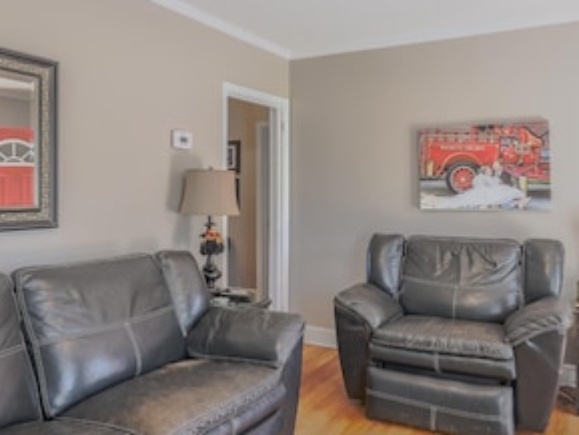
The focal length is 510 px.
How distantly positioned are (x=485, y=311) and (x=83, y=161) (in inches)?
99.8

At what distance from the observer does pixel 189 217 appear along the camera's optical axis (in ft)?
11.4

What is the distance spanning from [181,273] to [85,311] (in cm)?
60

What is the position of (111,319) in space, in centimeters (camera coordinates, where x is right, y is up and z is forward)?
(-77, -44, 230)

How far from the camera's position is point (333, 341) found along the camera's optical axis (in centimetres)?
440

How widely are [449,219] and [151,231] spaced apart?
214 centimetres

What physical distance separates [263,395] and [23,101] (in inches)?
69.2

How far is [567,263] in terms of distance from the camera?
3430 millimetres

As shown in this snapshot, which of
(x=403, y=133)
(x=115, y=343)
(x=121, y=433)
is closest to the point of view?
(x=121, y=433)

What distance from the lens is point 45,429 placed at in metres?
1.80

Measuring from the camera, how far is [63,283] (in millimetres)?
2218

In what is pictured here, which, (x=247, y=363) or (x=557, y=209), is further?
(x=557, y=209)

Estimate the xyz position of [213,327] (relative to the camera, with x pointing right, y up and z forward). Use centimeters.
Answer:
(-37, -53, 257)

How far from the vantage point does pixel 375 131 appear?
13.5 feet

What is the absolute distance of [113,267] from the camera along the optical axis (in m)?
2.45

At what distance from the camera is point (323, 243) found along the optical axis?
14.4ft

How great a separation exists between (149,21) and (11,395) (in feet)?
7.22

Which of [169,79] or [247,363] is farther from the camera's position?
[169,79]

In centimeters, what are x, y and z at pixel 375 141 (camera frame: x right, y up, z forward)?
(70, 63, 411)

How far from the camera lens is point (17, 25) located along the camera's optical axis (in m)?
2.43

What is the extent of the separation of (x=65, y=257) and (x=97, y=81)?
0.96 meters

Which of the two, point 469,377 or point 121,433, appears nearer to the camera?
point 121,433

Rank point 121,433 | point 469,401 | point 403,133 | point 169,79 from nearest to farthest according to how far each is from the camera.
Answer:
point 121,433 < point 469,401 < point 169,79 < point 403,133
